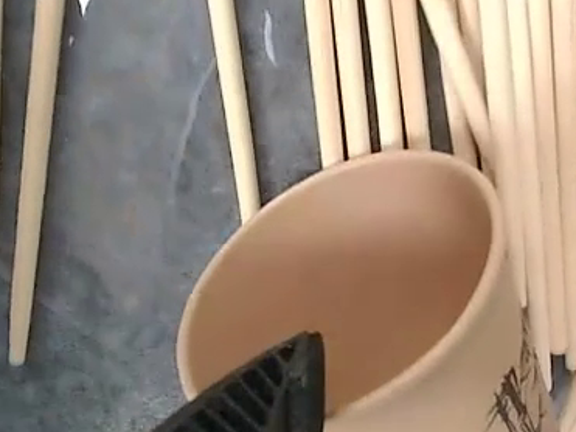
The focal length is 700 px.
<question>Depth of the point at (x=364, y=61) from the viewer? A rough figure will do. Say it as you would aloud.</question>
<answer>seventeen centimetres</answer>
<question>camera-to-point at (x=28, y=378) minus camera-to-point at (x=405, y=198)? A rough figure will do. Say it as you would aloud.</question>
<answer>six centimetres</answer>
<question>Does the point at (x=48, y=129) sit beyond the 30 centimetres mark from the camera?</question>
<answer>nope</answer>
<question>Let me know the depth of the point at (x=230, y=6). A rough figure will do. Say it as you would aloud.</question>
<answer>seventeen centimetres</answer>
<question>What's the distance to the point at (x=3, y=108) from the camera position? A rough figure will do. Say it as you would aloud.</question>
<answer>nineteen centimetres</answer>
